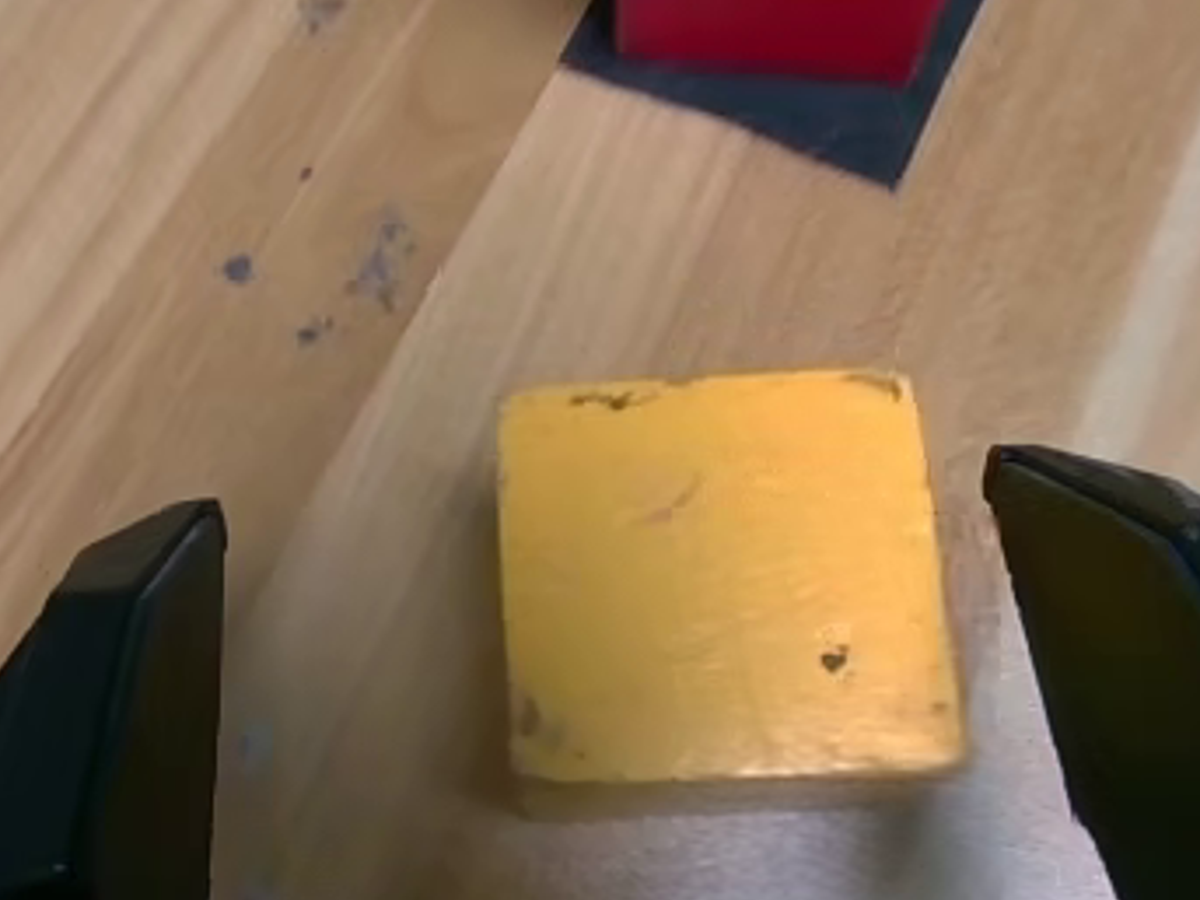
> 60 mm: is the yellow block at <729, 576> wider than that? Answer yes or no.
No
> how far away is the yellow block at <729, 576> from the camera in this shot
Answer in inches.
5.1 in
